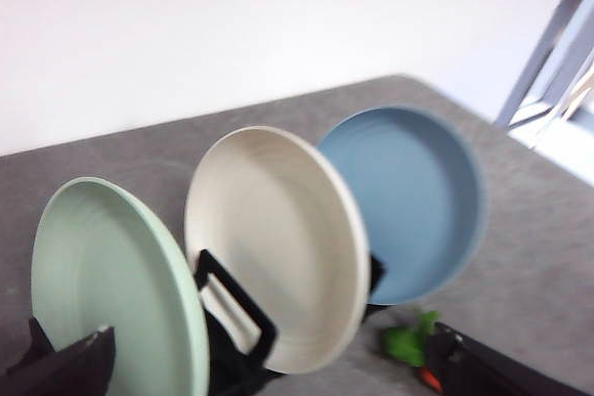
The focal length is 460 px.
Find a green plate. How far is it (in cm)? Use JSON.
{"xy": [110, 266], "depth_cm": 33.4}
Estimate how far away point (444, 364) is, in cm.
10.5
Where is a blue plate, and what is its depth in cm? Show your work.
Location: (411, 174)
Edges: (381, 107), (440, 285)
Span in the image = sqrt((440 - 381)**2 + (285 - 107)**2) = 188 px
Actual span ~ 18.6 cm
Depth = focal length * actual span / span in the image = 460 * 18.6 / 188 = 45.5 cm
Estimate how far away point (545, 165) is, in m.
0.840
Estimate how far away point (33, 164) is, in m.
0.594
